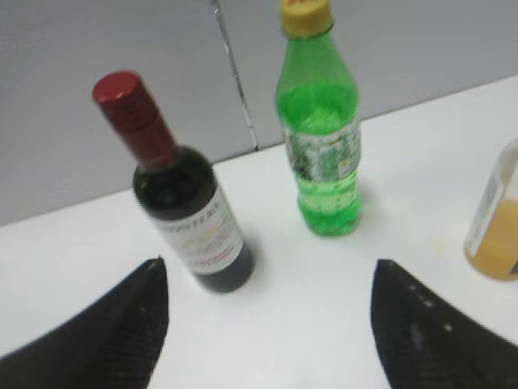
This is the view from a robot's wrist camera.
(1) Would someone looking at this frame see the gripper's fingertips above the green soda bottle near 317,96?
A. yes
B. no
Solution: B
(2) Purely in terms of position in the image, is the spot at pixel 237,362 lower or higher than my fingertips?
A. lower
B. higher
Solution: A
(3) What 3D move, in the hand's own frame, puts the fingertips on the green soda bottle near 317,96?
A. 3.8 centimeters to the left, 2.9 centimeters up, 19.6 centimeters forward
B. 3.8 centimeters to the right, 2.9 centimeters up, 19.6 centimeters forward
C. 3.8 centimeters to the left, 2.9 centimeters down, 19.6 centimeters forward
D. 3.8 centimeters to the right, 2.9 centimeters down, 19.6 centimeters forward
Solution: B
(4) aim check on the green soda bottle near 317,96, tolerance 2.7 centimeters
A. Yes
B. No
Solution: B
